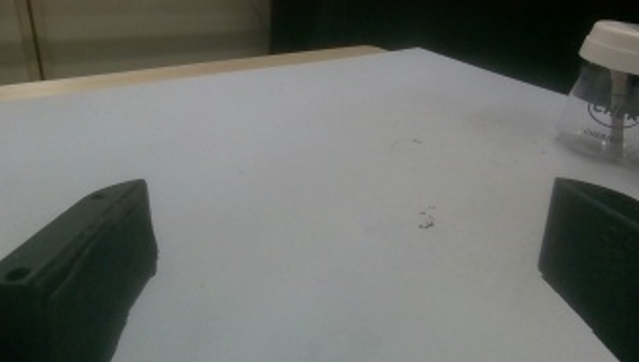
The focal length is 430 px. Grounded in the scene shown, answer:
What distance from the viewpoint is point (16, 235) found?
0.219 metres

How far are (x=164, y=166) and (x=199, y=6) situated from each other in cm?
152.9

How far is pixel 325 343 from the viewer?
7.49 inches

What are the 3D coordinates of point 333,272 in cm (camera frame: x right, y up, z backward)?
(0.7, -4.9, -22.9)

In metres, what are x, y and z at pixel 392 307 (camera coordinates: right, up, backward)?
(0.036, -0.063, -0.214)

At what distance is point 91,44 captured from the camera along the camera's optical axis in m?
1.417

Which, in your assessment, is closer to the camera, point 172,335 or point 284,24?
point 172,335

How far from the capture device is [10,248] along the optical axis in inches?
8.29

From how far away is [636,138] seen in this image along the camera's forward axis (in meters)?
0.395

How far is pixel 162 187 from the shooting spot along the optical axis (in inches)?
10.79

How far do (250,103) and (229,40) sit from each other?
1.525 metres

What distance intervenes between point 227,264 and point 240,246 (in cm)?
1.6

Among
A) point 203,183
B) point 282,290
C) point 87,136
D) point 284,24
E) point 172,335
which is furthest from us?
point 284,24

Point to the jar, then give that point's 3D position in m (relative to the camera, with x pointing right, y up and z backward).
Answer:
[628,89], at (0.266, 0.079, -0.373)

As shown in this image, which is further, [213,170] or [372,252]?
[213,170]

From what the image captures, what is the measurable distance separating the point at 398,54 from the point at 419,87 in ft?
0.540

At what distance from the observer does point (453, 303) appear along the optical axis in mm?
222

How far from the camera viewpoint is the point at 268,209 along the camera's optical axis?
270 millimetres
